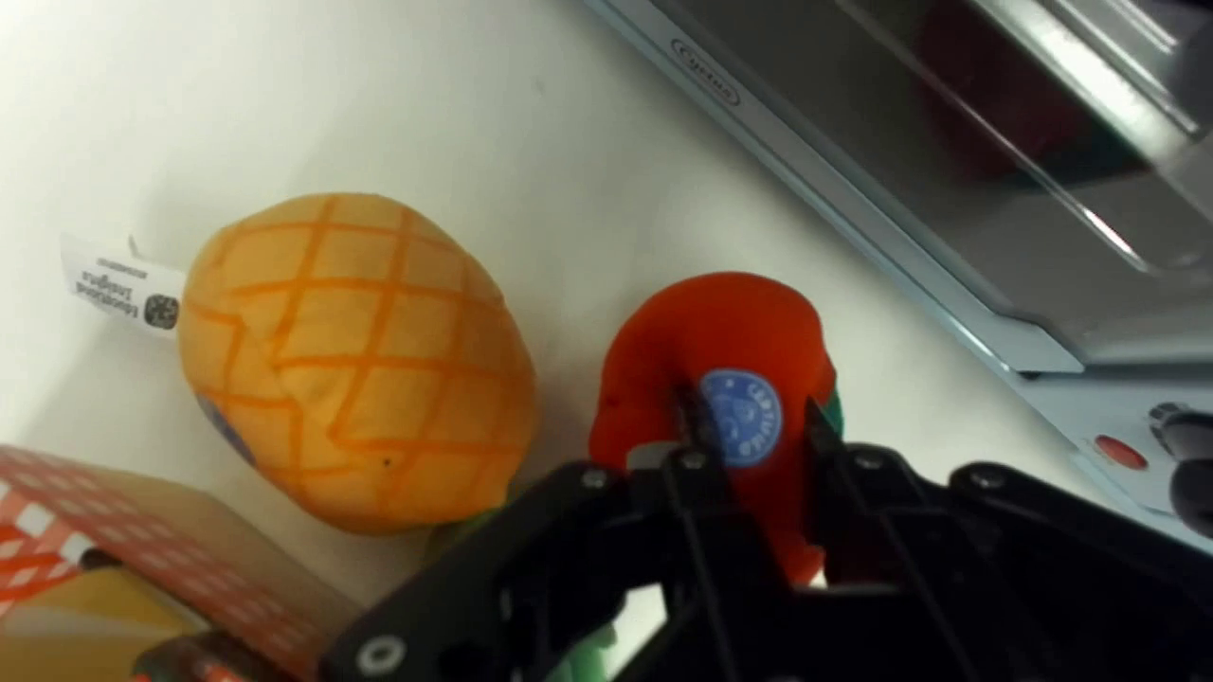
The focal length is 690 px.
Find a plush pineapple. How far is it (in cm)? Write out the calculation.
Pixel: (354, 360)
Opposite edges: (284, 203), (428, 524)
Apparent span = sqrt((428 - 284)^2 + (524 - 203)^2) = 352 px
Physical span ≈ 9.0 cm
Depth = focal length * physical span / apparent span = 690 * 9.0 / 352 = 17.6 cm
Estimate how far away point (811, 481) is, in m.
0.140
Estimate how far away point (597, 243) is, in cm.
24.3
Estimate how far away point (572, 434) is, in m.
0.239
